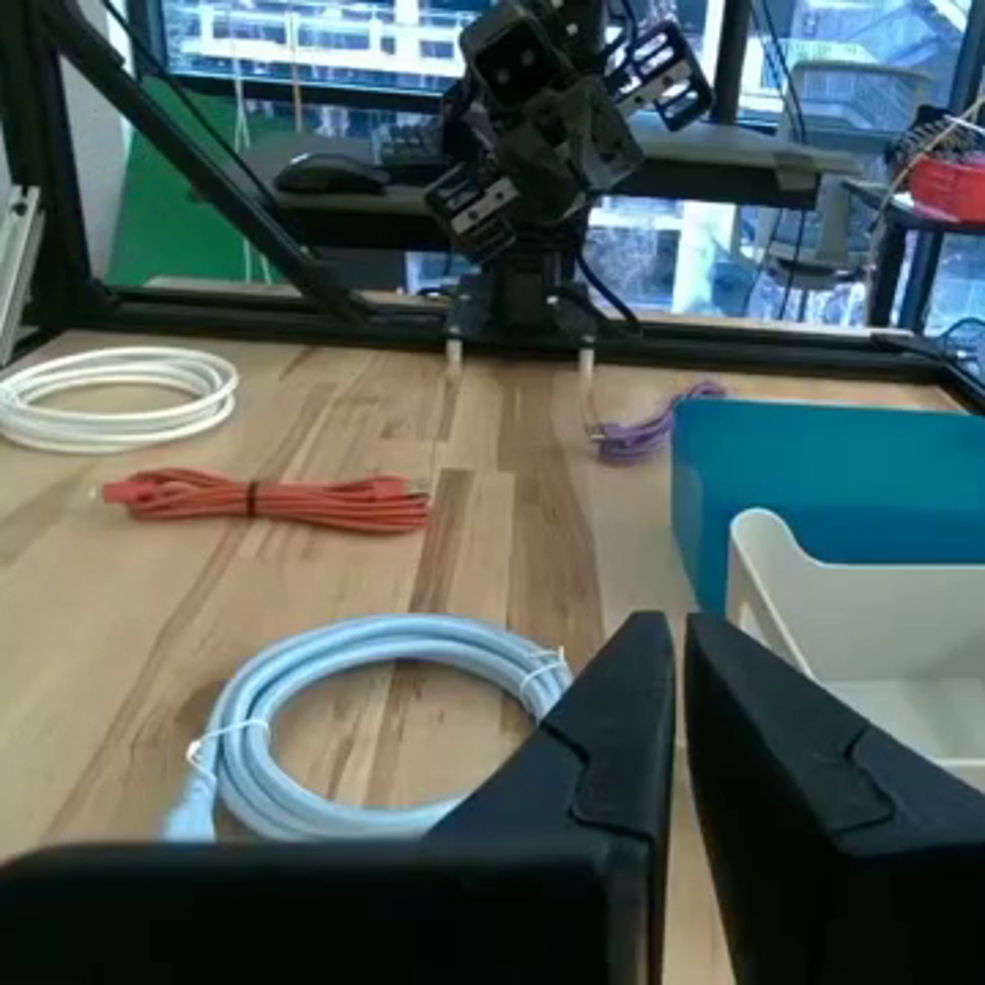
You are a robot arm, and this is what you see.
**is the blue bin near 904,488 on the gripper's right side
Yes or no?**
yes

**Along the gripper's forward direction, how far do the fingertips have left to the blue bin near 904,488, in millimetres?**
291 millimetres

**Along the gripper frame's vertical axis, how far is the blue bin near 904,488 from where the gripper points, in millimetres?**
down by 87 millimetres

